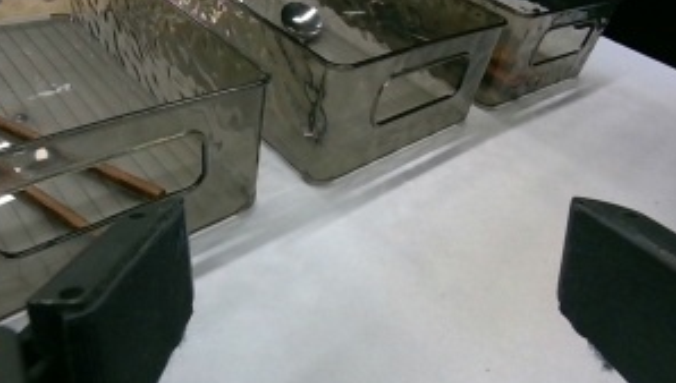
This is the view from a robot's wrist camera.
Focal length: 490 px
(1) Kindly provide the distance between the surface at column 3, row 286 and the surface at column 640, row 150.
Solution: 410 mm
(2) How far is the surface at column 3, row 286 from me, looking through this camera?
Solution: 180 mm
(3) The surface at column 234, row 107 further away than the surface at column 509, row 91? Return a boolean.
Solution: false
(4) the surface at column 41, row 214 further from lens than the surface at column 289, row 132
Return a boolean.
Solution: false
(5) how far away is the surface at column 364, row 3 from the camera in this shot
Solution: 416 mm
